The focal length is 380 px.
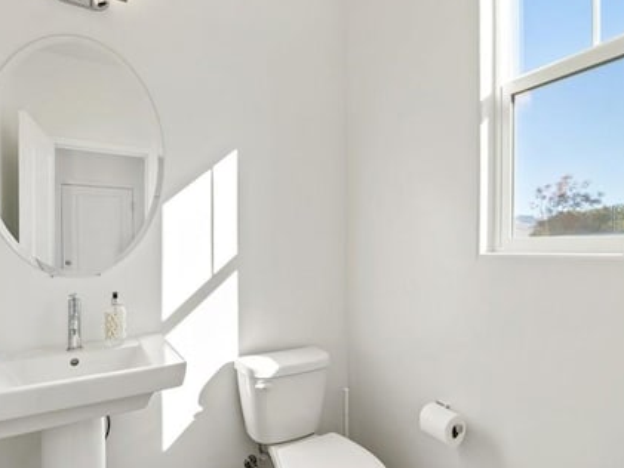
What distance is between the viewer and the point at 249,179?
1769mm

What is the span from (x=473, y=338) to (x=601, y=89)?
874mm

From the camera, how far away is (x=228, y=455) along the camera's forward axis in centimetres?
165

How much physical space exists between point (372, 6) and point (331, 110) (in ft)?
1.65

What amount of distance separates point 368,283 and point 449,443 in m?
0.77

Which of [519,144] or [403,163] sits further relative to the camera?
[403,163]

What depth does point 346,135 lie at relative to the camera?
208 cm

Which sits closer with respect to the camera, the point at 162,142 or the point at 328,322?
the point at 162,142

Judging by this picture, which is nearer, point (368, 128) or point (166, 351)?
point (166, 351)

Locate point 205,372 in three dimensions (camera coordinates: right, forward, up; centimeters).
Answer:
(-46, 160, -60)

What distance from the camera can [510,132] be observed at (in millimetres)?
1440

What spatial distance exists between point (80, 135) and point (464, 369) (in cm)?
168

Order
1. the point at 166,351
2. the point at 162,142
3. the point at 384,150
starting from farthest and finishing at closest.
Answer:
the point at 384,150 → the point at 162,142 → the point at 166,351

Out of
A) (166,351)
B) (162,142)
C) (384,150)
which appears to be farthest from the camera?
(384,150)

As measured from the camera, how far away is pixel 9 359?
3.91 ft

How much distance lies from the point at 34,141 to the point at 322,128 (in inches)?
49.4

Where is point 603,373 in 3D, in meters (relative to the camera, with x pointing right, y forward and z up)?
(0.80, 1.09, -0.39)

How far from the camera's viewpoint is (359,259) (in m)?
1.96

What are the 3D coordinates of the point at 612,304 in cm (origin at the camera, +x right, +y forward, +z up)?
(80, 107, -19)

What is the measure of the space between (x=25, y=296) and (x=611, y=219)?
1894mm

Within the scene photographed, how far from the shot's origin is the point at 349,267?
203 cm

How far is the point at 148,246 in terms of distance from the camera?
1501 millimetres

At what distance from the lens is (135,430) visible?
144cm
